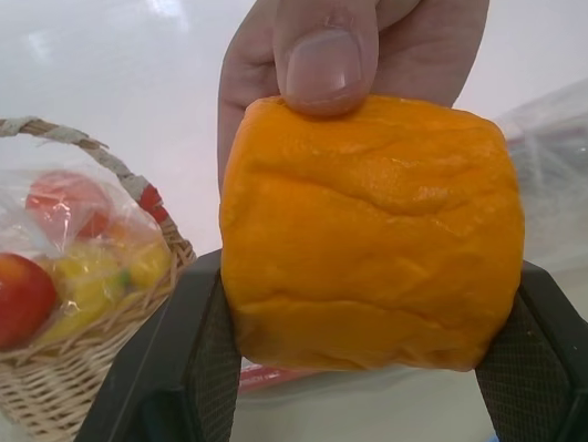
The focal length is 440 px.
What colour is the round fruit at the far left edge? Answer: The round fruit at the far left is red.
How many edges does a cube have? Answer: Twelve edges
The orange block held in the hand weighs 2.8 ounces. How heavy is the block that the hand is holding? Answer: 2.8 ounces
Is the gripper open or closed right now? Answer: The gripper is open, with its two fingers spread apart.
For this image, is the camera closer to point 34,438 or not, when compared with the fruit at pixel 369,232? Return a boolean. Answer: false
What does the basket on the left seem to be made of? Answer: It seems to be made of woven wicker or a similar plant fibre.
